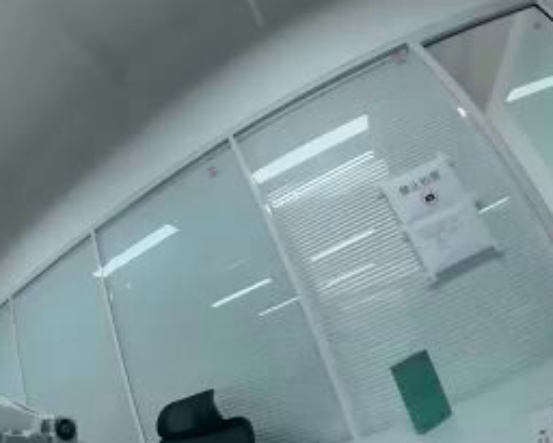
Input: Checking: how far is the spot at 500,176 from my camera right now? (Unit: m)
Output: 1.40
Input: Straight-line distance, the spot at 471,372 to the spot at 309,379? (Unit: m)
Output: 0.69
Input: Range to the spot at 374,195? (Unit: m)
Output: 1.54
Input: The spot at 374,195 to the spot at 167,269, how far? (Unit: m)
Output: 1.16
Input: The spot at 167,269 — depth? (Unit: m)
Output: 1.76
